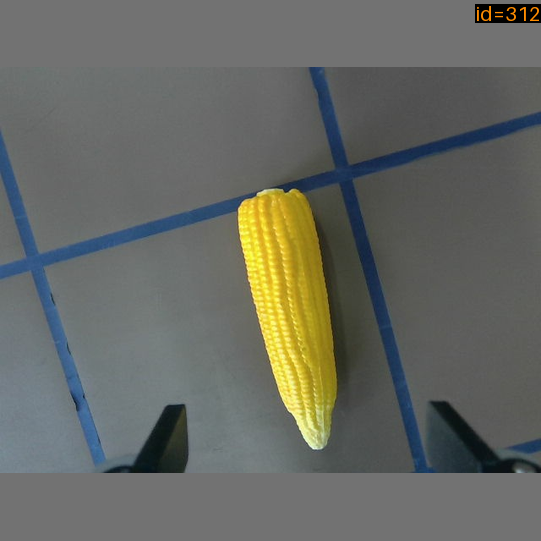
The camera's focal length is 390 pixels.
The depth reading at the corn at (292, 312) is 24.6 centimetres.
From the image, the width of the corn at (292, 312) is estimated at 4.7 centimetres.
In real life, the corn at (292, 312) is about 18.2 centimetres long.
